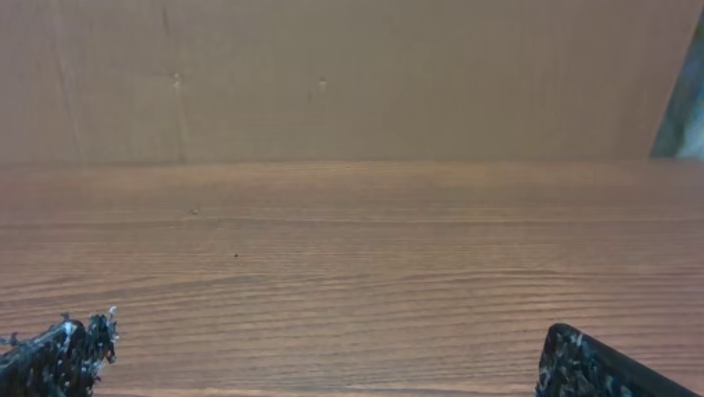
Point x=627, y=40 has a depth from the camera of 59 centimetres.
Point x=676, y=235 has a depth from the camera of 49 centimetres.
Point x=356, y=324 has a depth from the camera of 36 centimetres.
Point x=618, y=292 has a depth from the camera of 40 centimetres.
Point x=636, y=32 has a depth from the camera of 59 centimetres.
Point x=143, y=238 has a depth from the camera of 45 centimetres.
